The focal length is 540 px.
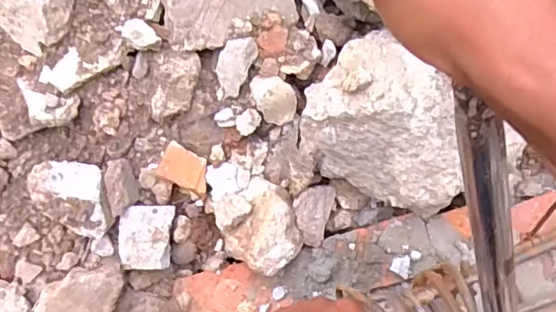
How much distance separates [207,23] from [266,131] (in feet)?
0.438

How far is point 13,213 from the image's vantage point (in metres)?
0.639

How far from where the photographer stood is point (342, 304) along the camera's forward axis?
44.7 centimetres

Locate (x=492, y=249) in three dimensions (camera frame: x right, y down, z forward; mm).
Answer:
(145, 63, 353)

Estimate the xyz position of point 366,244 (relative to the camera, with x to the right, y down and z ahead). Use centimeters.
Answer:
(10.9, 10.9, 65.1)

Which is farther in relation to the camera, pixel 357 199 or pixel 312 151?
pixel 357 199

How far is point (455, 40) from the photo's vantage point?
0.209m

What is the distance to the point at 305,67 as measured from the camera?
0.612 meters

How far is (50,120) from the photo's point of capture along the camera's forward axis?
0.587 meters

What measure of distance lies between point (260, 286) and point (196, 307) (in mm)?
81

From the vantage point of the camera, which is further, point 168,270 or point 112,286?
point 168,270

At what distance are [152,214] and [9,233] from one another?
16.3 cm

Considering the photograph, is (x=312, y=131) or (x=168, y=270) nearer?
(x=312, y=131)

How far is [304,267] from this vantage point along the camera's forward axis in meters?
0.645

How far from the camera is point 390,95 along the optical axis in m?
0.566

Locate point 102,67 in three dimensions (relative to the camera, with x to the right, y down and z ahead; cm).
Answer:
(-18.5, -9.2, 59.8)

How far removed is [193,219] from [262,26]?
0.237m

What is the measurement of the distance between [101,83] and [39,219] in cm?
17.8

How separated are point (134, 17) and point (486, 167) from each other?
0.428 meters

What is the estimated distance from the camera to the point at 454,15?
20.5cm

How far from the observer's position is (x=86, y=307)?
603 mm
